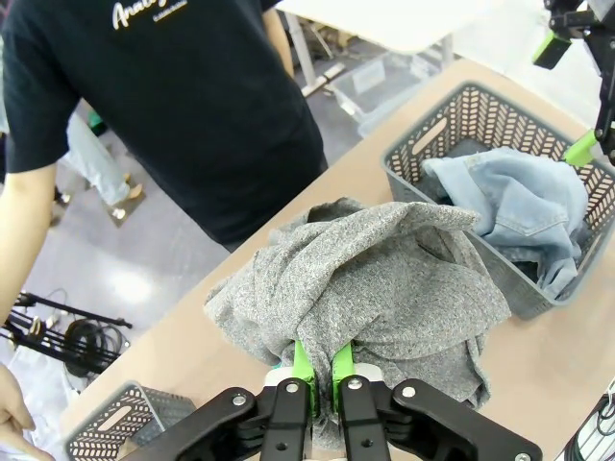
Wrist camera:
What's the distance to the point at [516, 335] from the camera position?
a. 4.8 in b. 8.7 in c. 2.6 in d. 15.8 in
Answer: d
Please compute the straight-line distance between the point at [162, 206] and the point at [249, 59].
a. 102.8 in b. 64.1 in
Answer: b
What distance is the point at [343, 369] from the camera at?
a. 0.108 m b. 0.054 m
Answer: a
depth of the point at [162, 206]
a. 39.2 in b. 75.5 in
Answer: b
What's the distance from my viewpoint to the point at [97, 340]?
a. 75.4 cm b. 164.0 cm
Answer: b
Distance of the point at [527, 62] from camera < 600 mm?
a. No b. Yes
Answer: a
